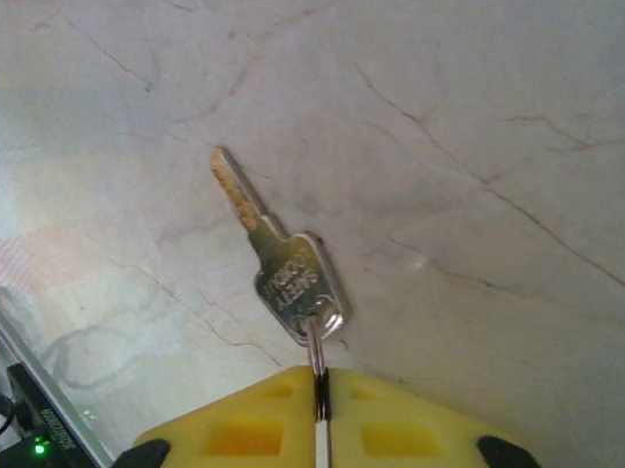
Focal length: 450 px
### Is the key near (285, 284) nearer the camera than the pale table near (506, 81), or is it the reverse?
pale table

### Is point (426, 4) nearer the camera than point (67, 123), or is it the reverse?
point (426, 4)

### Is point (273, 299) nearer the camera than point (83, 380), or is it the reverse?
point (273, 299)

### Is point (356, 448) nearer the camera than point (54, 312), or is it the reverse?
point (356, 448)

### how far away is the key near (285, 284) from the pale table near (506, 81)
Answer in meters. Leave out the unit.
0.064

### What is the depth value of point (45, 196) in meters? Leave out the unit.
0.215

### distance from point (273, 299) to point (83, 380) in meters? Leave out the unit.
0.205

